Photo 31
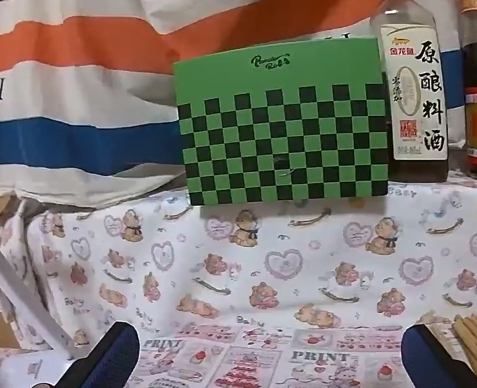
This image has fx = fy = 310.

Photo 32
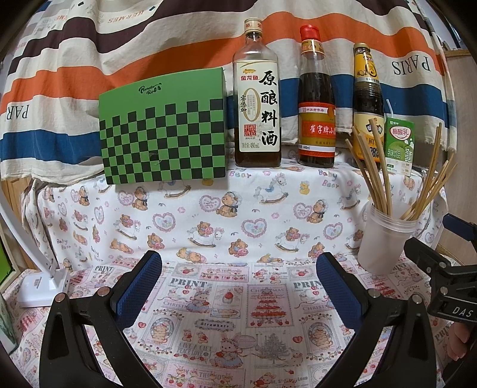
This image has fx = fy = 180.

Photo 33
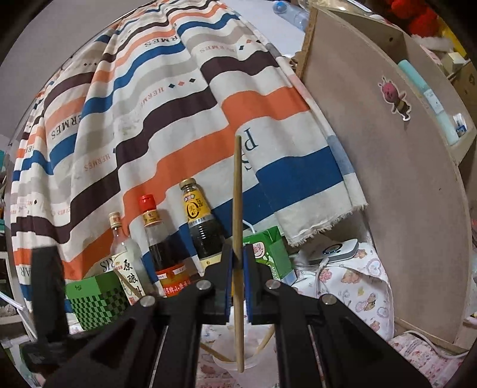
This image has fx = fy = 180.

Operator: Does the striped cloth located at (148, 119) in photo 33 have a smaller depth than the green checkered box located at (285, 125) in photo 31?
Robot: No
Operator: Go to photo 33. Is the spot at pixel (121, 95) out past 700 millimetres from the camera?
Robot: No
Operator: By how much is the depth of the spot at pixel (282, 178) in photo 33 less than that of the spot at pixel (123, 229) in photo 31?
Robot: 86 millimetres
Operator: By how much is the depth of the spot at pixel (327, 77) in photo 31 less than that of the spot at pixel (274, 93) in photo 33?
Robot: 68 millimetres
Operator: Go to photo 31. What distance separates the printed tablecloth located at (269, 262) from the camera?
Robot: Approx. 289 millimetres
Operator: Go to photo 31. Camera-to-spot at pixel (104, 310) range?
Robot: Approx. 368 millimetres
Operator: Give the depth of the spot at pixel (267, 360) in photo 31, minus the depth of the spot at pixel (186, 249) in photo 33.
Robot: -105 millimetres
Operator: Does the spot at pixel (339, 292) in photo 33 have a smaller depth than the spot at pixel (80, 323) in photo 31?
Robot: Yes
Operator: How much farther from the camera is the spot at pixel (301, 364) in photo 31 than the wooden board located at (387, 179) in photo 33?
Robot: 62 millimetres
